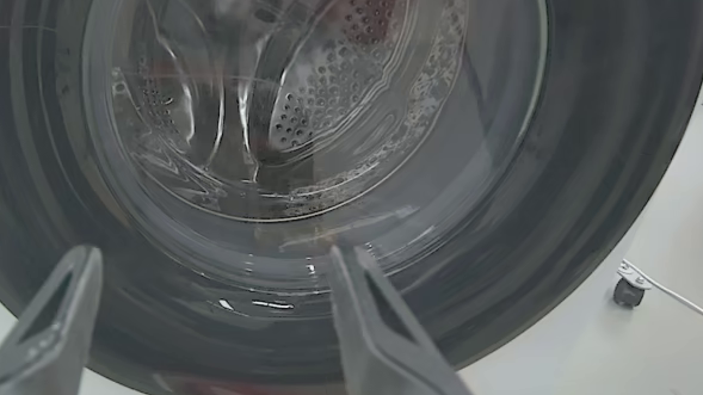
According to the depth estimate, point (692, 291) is 145.8 cm from the camera.
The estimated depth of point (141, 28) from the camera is 34.7 cm.
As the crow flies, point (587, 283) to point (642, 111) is 16.1 cm.
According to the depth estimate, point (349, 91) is 42.8 cm from the camera.
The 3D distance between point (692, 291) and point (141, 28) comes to 144.5 cm.
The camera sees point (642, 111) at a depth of 43.3 cm.
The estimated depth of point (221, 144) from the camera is 41.2 cm.
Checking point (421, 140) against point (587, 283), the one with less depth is point (421, 140).
